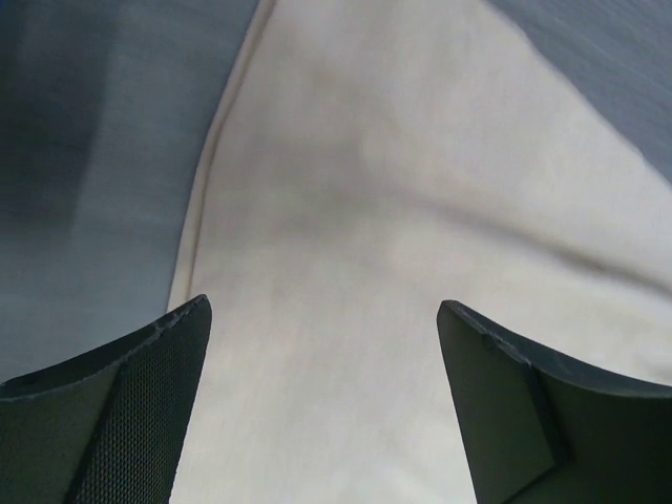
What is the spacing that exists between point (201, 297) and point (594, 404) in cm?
11.8

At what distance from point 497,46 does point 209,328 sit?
0.571 ft

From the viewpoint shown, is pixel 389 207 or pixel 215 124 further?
pixel 389 207

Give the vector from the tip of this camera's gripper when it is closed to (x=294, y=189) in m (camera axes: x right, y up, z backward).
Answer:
(-0.015, 0.046, -0.026)

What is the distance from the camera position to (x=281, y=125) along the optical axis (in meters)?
0.166

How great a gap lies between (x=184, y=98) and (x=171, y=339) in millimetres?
91

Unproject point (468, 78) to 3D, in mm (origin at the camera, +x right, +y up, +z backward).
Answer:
(60, 80, -187)

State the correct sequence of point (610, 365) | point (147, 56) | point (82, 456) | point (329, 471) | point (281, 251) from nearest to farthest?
point (82, 456) < point (147, 56) < point (281, 251) < point (329, 471) < point (610, 365)

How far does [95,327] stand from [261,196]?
0.085 meters

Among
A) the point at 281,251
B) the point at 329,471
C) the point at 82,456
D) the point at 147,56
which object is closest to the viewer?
the point at 82,456

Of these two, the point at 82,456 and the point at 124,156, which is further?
the point at 124,156

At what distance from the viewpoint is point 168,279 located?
0.169 meters

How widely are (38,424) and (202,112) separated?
0.123m

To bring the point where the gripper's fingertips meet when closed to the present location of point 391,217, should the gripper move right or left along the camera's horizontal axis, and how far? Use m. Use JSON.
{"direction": "right", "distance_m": 0.029}

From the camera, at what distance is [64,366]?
85 millimetres

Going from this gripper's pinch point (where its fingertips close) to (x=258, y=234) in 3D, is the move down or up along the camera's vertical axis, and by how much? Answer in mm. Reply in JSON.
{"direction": "up", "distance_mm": 27}

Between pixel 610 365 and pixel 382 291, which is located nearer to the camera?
pixel 382 291

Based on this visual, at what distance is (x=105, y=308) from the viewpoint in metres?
0.164

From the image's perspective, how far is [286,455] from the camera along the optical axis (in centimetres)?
21.5

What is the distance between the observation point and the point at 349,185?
182 millimetres

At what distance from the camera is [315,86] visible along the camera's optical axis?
16.6cm

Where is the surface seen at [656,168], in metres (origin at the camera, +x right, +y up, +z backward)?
(0.191, 0.051, -0.244)

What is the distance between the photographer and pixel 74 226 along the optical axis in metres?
0.151

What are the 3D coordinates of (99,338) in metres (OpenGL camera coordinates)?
(-0.097, -0.034, -0.166)

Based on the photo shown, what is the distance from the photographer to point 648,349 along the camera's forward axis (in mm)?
294

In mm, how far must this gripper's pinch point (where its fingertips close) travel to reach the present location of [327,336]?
56

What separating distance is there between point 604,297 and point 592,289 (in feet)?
0.047
